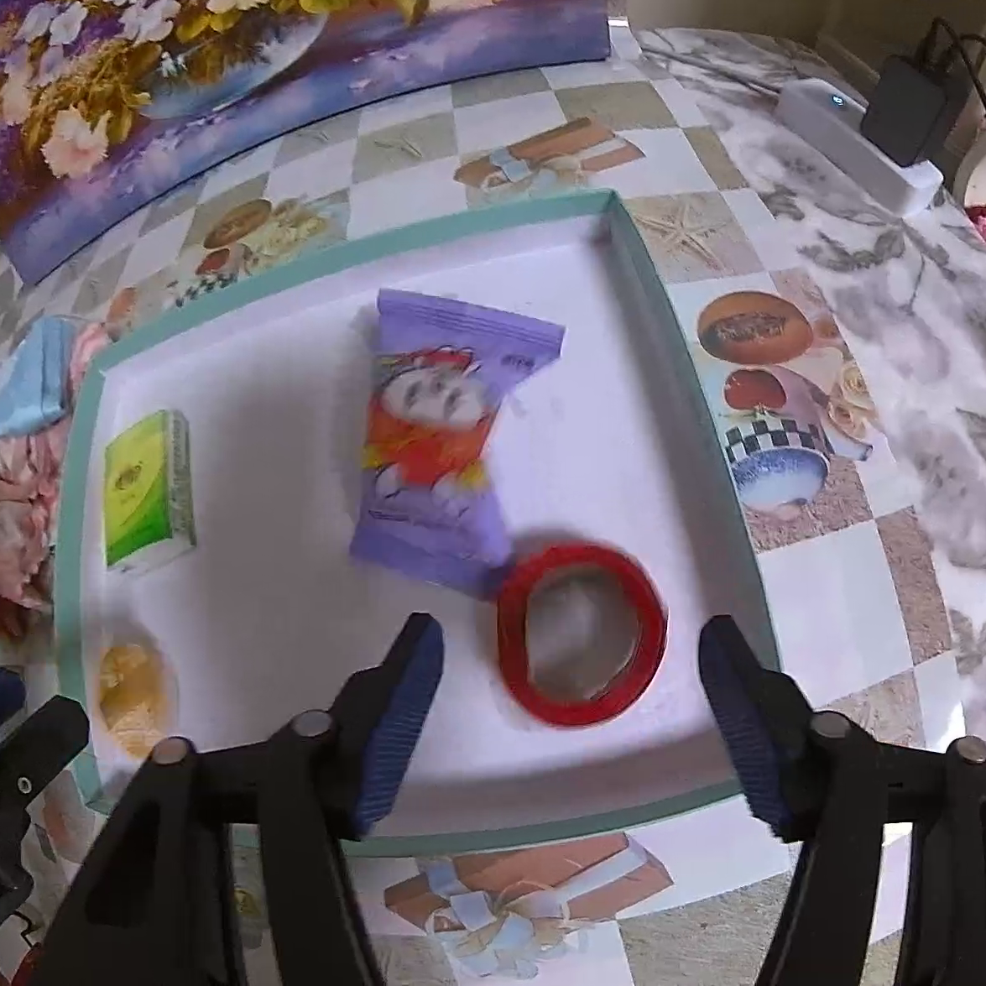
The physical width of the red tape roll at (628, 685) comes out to 5.4 centimetres.
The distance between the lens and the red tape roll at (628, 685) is 15.6 centimetres.
